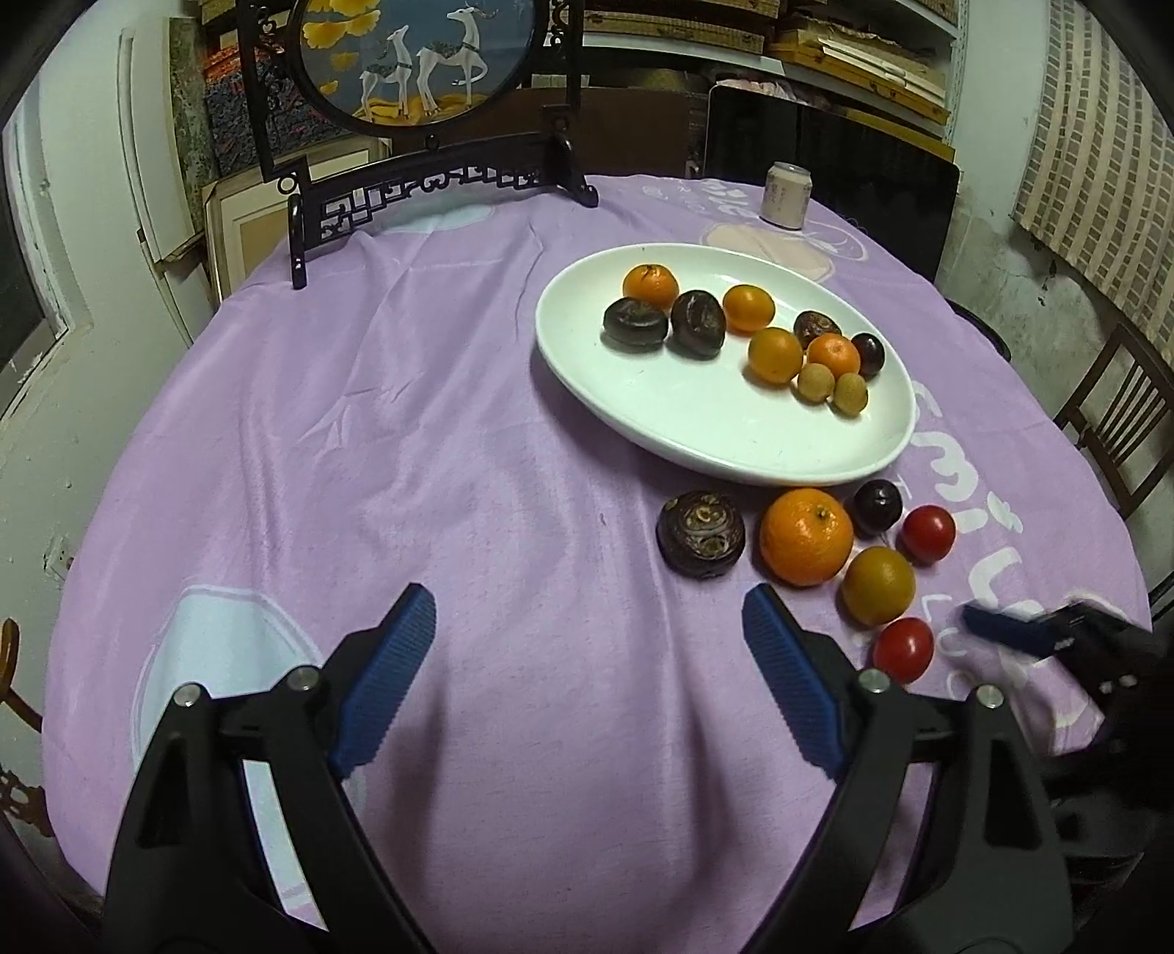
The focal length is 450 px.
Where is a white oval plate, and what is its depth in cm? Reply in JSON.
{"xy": [703, 415], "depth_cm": 24.9}
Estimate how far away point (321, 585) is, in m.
0.172
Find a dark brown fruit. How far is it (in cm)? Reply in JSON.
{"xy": [698, 528], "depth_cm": 18.5}
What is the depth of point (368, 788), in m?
0.121
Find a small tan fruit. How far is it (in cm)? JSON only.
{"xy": [817, 382], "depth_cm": 24.9}
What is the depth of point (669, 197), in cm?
55.9
